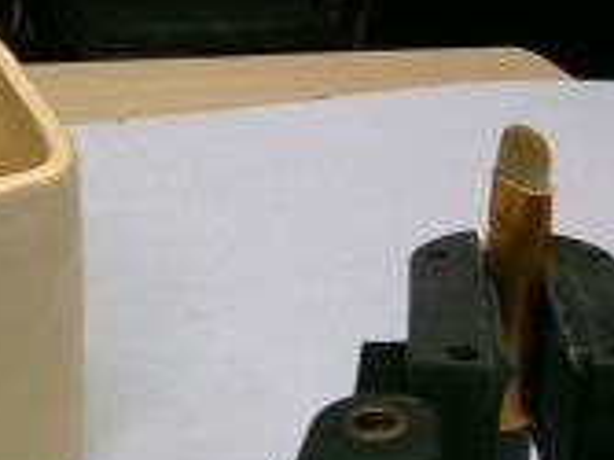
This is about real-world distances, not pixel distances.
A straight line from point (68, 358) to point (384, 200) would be 22.5 cm long.
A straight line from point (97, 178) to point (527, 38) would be 120.7 cm long.
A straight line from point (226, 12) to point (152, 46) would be 13.3 cm long.
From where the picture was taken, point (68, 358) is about 21.5 cm away.
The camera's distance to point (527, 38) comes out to 143.8 cm.
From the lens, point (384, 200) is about 41.2 cm away.
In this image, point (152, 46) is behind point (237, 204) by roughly 68.7 cm.
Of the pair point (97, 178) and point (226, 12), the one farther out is point (226, 12).
